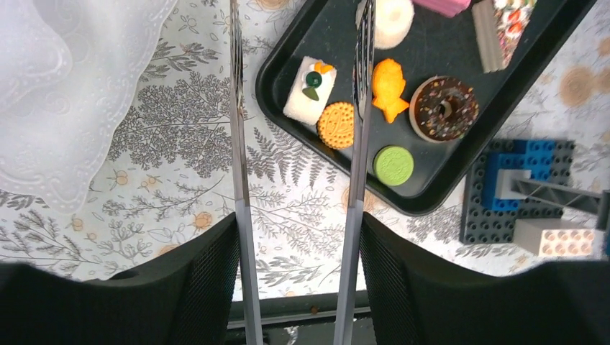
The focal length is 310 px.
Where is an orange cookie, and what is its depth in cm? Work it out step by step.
Pixel: (335, 123)
Endpoints: (335, 149), (336, 103)
Apparent span = sqrt((336 - 335)**2 + (149 - 103)**2) = 46 px
Physical span ~ 4.7 cm
Depth = focal length * physical span / apparent span = 310 * 4.7 / 46 = 31.7 cm
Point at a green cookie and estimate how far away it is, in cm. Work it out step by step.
Pixel: (393, 163)
Endpoints: (379, 151), (407, 179)
Apparent span = sqrt((407 - 379)**2 + (179 - 151)**2) = 40 px
Physical span ~ 4.6 cm
Depth = focal length * physical span / apparent span = 310 * 4.6 / 40 = 35.6 cm
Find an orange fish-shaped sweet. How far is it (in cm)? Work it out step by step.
Pixel: (388, 84)
Endpoints: (384, 60), (393, 122)
Apparent span = sqrt((393 - 384)**2 + (122 - 60)**2) = 63 px
Physical span ~ 6.4 cm
Depth = focal length * physical span / apparent span = 310 * 6.4 / 63 = 31.5 cm
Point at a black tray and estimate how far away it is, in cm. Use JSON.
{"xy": [437, 50], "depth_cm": 33.2}
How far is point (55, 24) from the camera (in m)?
0.282
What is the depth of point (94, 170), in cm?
29.4
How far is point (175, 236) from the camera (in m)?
0.335
